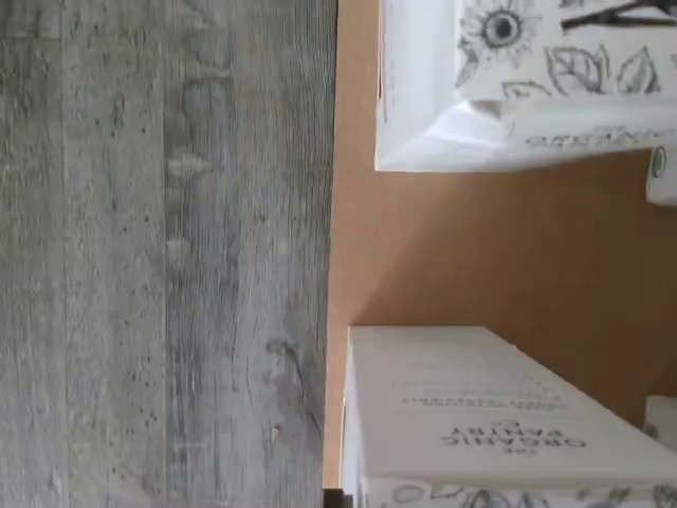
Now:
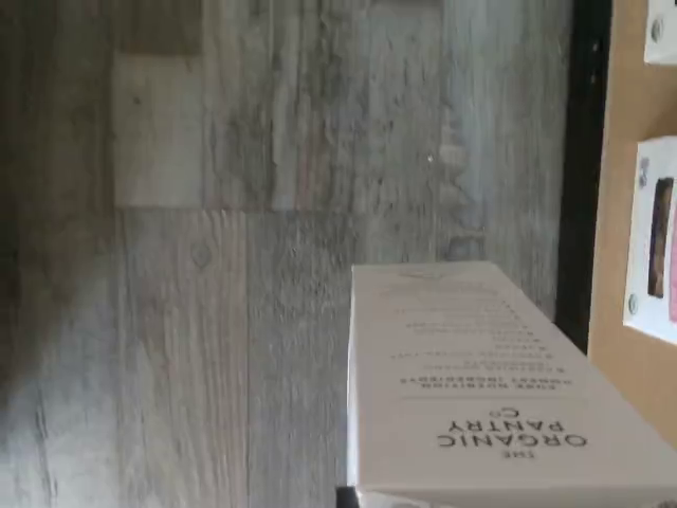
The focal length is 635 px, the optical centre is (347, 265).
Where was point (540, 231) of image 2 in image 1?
[309, 71]
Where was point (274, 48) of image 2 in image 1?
out of view
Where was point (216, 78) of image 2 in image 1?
out of view
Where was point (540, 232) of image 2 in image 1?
[309, 72]
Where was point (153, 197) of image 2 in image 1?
out of view
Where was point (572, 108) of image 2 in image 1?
out of view
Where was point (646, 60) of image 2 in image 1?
out of view
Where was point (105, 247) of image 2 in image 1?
out of view
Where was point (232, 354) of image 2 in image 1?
out of view
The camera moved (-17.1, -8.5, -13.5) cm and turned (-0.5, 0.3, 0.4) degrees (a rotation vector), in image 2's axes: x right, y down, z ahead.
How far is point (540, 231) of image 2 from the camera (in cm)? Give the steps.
In image 1: (309, 71)
Lens distortion: small
Without the rotation = (309, 71) rotated by (0.5, -0.3, -0.4) degrees = (304, 65)
Shift in x = 304 − 540 = -236 px
Pixels from centre = 304 − 347 = -43 px
Depth = (focal length × move right − pixels from centre × move ahead) / shift = (635 × (-17.1) − (-43) × (-13.5)) / (-236) = (-10858.5 − 580.5) / (-236) = -11439 / (-236) = 48.5 cm
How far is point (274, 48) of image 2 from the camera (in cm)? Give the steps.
In image 1: out of view, so can't triangulate
Depth by eye ≈ 46.4 cm
